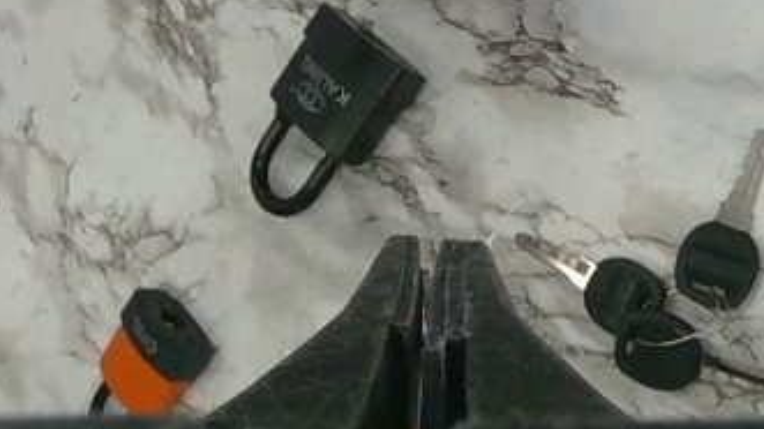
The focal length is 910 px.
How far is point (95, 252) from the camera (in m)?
0.448
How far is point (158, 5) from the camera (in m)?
0.471
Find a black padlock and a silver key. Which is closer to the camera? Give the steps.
Black padlock: pixel (347, 86), depth ≈ 36.7 cm
Silver key: pixel (737, 213), depth ≈ 31.1 cm
Depths: 31.1 < 36.7
Closer: silver key
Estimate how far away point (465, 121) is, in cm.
36.9
